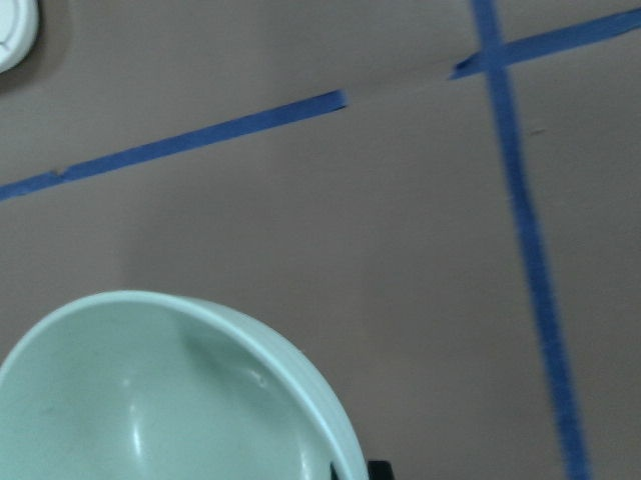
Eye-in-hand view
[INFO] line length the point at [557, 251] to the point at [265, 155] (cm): 15.1
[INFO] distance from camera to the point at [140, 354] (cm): 18.4
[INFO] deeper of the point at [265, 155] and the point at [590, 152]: point at [265, 155]
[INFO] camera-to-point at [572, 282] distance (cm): 20.1
